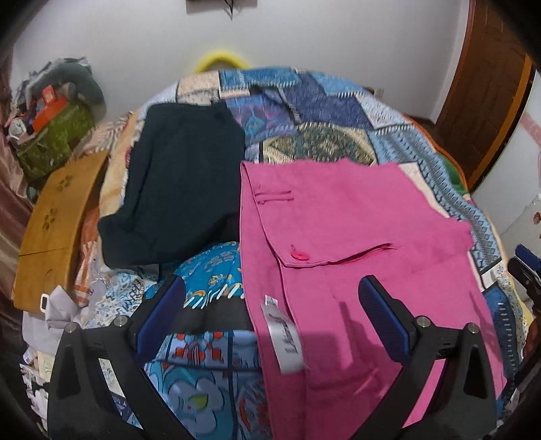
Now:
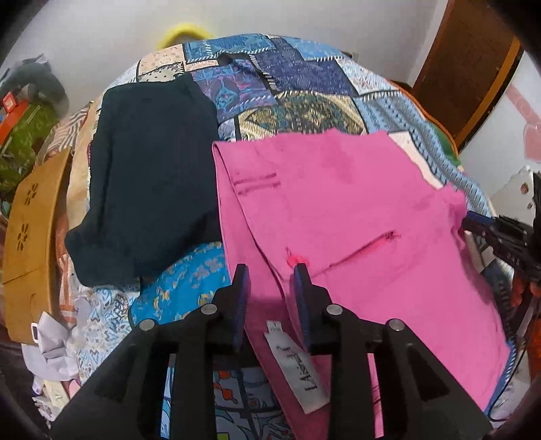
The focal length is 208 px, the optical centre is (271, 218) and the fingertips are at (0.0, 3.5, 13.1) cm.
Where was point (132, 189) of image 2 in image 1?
[166, 192]
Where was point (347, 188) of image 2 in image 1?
[352, 207]
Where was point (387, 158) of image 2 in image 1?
[393, 185]
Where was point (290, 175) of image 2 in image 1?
[304, 193]
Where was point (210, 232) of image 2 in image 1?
[228, 232]
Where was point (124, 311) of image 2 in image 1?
[139, 295]
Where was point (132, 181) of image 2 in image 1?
[166, 186]
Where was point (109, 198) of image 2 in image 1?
[143, 196]
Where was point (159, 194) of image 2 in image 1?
[189, 198]
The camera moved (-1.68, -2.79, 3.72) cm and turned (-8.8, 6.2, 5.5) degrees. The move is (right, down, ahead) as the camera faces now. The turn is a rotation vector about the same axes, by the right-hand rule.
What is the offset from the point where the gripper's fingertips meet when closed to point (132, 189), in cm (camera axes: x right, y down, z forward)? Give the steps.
Same point in image 1: (166, 192)
Lens distortion: too large to triangulate
Depth by eye ≈ 21.3 cm
Right of the camera ≈ -17.1 cm
Down from the camera ≈ -3.6 cm
Offset = (right, down, depth) - fingertips = (-17.1, -3.6, 21.3) - (0.0, 3.5, 13.1) = (-17.1, -7.1, 8.2) cm
Would the fingertips close on that exact spot? no
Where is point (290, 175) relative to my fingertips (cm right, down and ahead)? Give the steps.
Same point in image 1: (304, 193)
Lens distortion: too large to triangulate
Depth by eye ≈ 21.8 cm
Right of the camera = (x - centre x) * depth / focal length = (290 - 271) * 21.8 / 208 = 2.0 cm
Down from the camera = (y - centre y) * depth / focal length = (175 - 218) * 21.8 / 208 = -4.5 cm
Offset = (right, down, depth) - fingertips = (2.0, -4.5, 21.8) - (0.0, 3.5, 13.1) = (2.0, -8.0, 8.7) cm
Would the fingertips close on that exact spot? no
